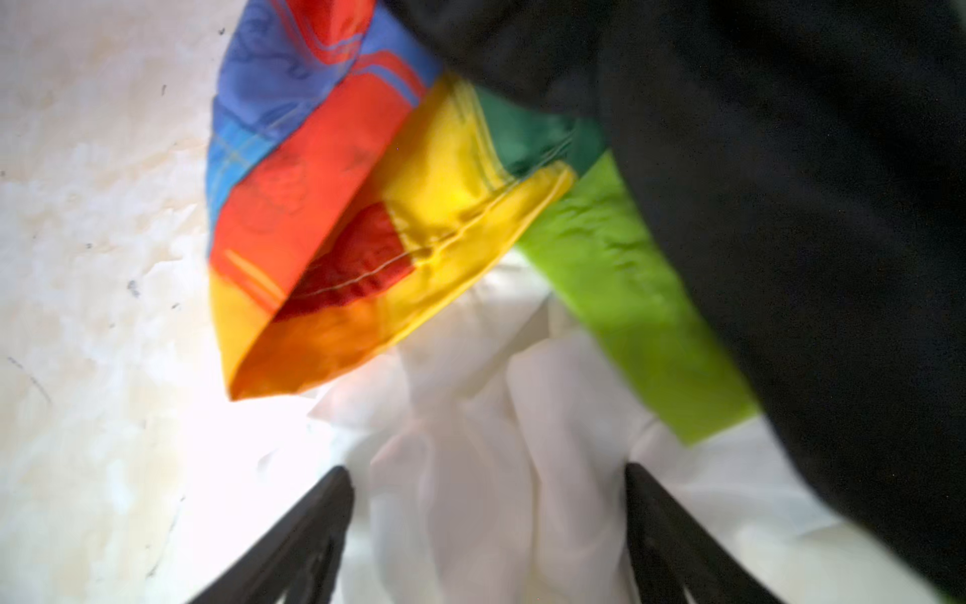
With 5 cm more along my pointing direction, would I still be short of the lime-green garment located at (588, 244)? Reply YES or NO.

NO

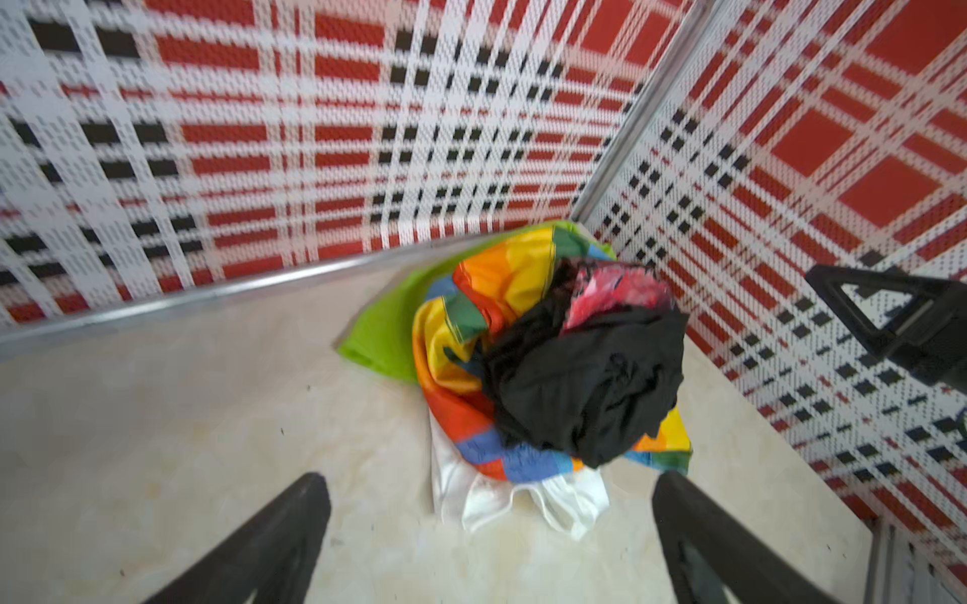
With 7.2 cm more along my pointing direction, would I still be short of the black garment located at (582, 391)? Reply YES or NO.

YES

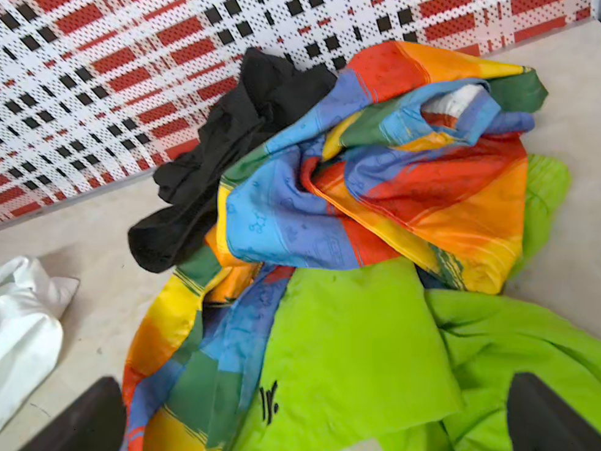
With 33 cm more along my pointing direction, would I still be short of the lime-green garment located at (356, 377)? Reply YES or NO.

NO

